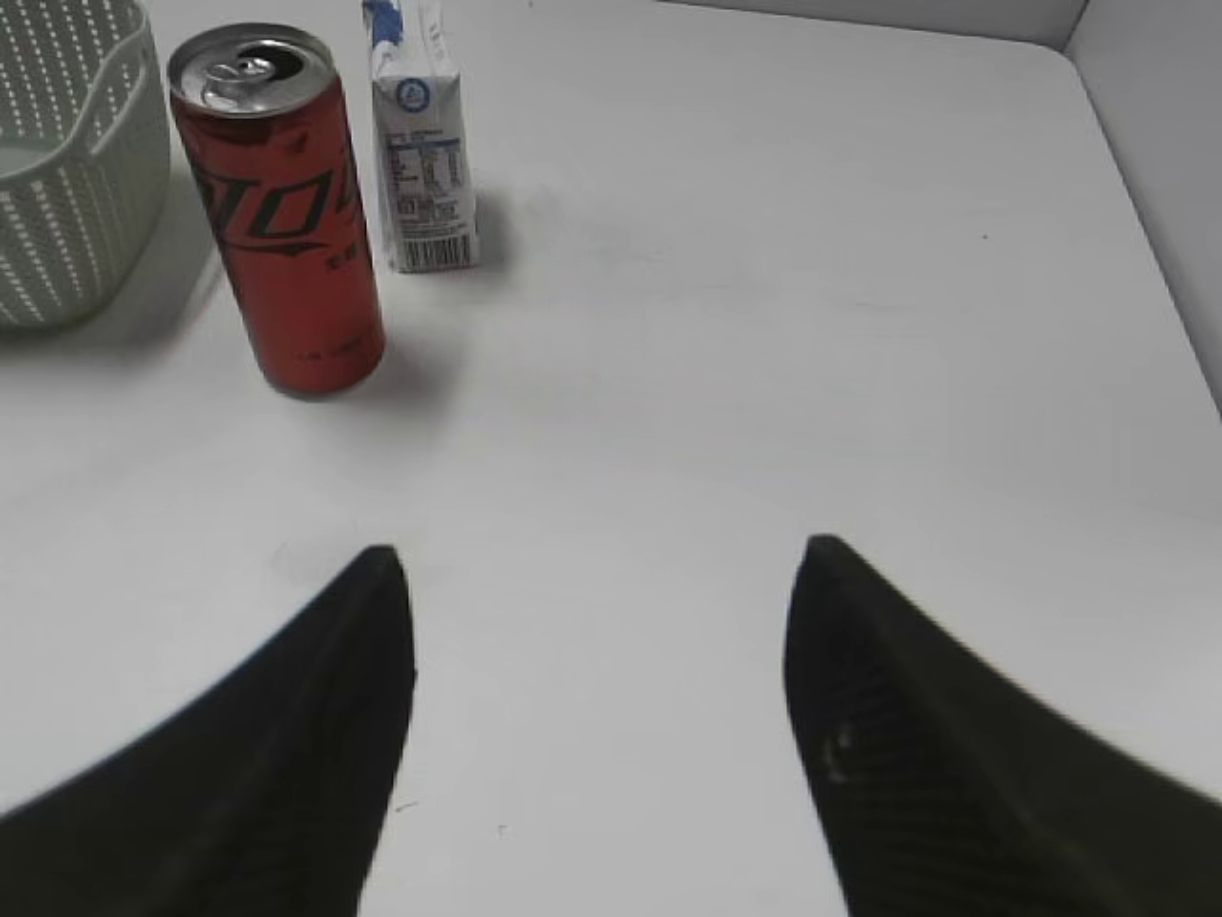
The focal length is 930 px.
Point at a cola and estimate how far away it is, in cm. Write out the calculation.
Location: (283, 209)
Endpoints: (213, 231), (358, 182)
Span in pixels = √((358 - 213)² + (231 - 182)²) = 153 px
Actual span ≈ 5.3 cm
Depth = focal length × actual span / span in pixels = 930 × 5.3 / 153 = 32.2 cm
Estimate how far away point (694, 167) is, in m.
0.51
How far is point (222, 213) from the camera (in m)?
0.32
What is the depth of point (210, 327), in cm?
41.7
